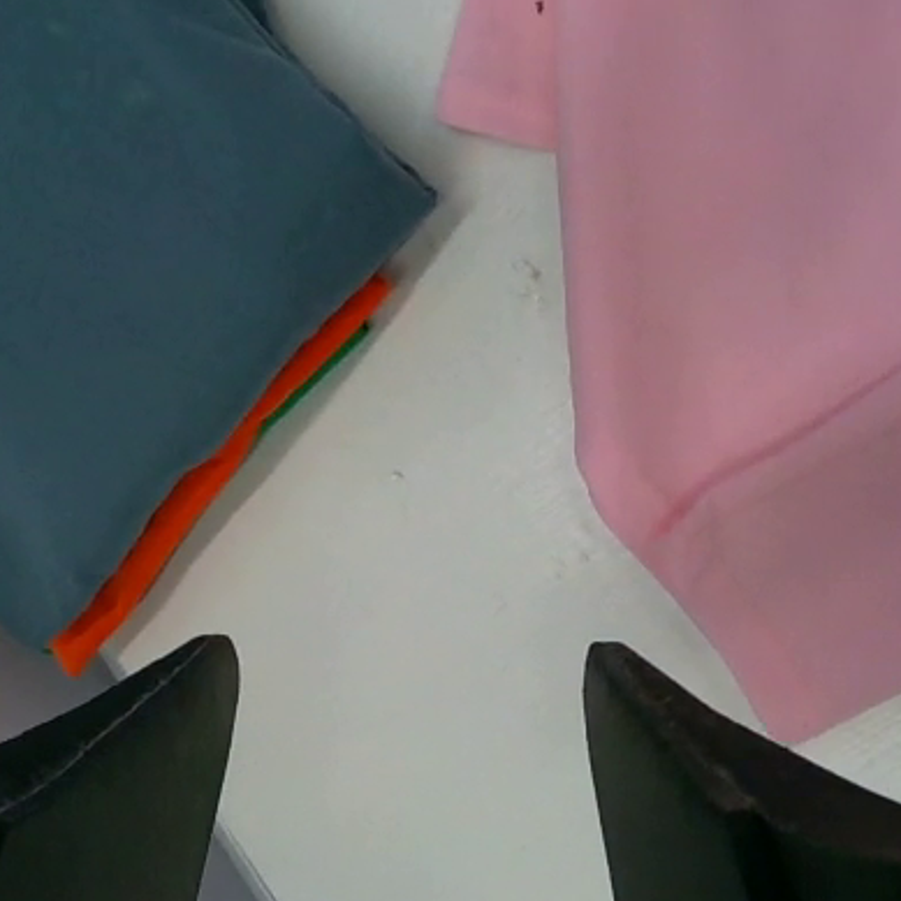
What's the camera's distance to the light pink cloth t-shirt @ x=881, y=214? I need it in m. Answer in JSON.
Answer:
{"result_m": 0.275}
On which side, left or right, of the fingers is the light pink cloth t-shirt? Answer in JSON.
Answer:
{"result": "right"}
